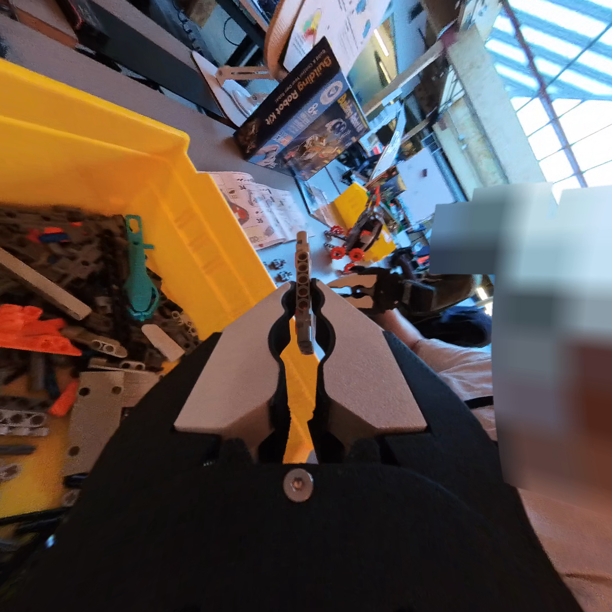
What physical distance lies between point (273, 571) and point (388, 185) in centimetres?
173.6

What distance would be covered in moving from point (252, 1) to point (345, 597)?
2315mm

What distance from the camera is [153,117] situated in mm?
342

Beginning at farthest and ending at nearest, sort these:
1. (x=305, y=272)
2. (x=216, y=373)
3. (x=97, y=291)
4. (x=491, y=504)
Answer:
1. (x=97, y=291)
2. (x=305, y=272)
3. (x=216, y=373)
4. (x=491, y=504)

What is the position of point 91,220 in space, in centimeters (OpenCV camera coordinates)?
(-16.9, -6.7, 20.2)

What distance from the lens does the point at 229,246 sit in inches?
8.51

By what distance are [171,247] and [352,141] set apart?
648mm

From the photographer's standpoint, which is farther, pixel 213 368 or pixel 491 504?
pixel 213 368

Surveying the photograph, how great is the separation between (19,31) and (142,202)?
20.3 cm

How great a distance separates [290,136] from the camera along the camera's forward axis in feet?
1.68

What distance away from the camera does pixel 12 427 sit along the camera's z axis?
134 millimetres

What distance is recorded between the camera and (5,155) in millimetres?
141

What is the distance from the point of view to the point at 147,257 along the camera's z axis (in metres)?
0.24

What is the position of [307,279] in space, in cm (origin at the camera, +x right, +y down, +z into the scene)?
(0.1, -1.4, 13.8)

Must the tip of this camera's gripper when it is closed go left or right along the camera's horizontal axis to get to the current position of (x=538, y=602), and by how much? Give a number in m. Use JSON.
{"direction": "right", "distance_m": 0.035}

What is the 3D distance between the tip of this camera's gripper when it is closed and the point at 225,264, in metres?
0.10

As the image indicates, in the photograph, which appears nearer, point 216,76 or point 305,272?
point 305,272

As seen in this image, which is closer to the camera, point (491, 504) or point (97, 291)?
point (491, 504)

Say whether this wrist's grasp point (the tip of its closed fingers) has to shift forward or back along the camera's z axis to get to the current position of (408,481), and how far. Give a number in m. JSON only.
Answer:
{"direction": "back", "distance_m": 0.102}

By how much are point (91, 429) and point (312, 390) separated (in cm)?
15.4

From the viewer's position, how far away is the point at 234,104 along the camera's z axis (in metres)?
0.58

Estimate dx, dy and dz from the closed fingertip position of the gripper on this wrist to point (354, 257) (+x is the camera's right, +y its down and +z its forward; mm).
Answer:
(129, -116, 530)

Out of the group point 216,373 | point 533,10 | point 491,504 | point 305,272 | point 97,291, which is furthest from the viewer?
point 533,10

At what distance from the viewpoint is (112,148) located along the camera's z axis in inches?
6.86

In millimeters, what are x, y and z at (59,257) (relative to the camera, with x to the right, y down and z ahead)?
(-173, -34, 180)

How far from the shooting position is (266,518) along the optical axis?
0.05 m

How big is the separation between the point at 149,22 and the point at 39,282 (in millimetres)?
556
